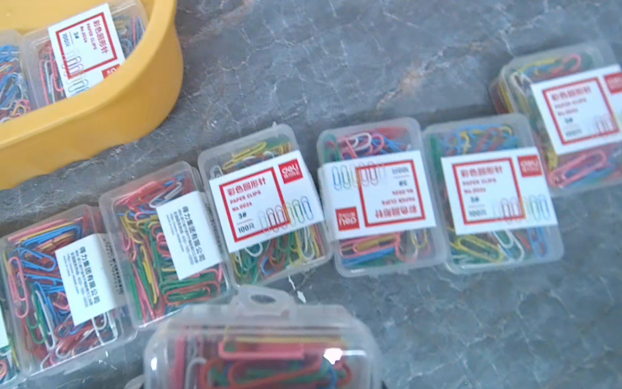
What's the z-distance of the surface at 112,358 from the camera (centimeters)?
16.7 cm
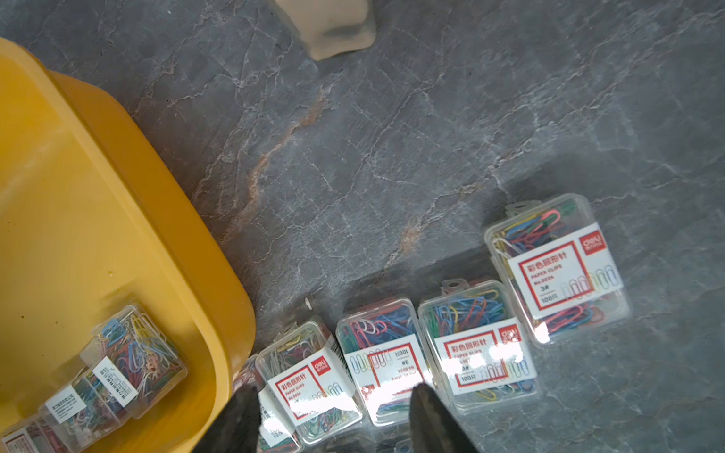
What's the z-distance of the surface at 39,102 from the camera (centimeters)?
19.5 cm
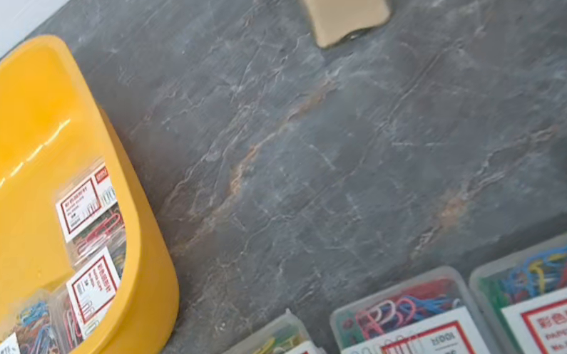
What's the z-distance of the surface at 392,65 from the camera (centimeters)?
29.7 cm
